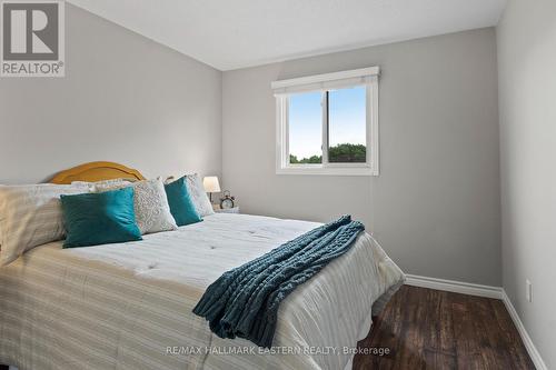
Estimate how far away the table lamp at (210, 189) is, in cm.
374.2
